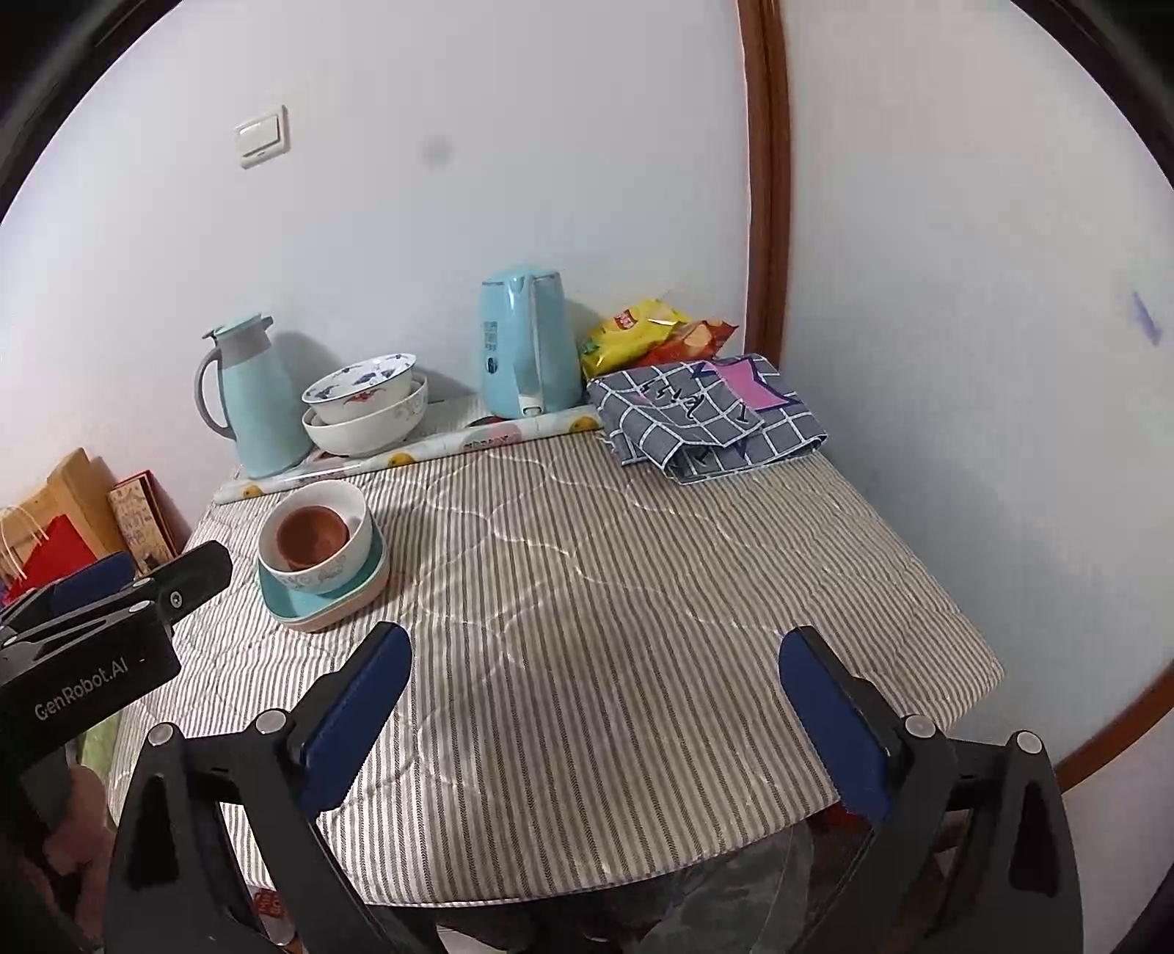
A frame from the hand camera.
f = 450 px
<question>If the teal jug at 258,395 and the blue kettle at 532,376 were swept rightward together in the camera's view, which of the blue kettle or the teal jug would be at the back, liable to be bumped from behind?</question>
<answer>The teal jug.</answer>
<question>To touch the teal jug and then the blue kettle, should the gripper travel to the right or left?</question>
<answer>Right.</answer>
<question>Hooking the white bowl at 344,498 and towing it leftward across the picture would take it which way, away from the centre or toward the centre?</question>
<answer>Away from the centre.</answer>
